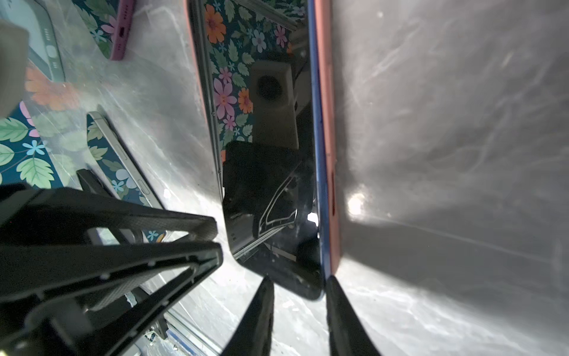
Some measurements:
**what sideways move puts the gripper in line with the phone seen at <105, 15>, in metres?**
0.135 left

**From the fingertips, how far forward (along the gripper axis) is the phone seen at <105, 15>, in metres? Leave out the unit.**
0.116

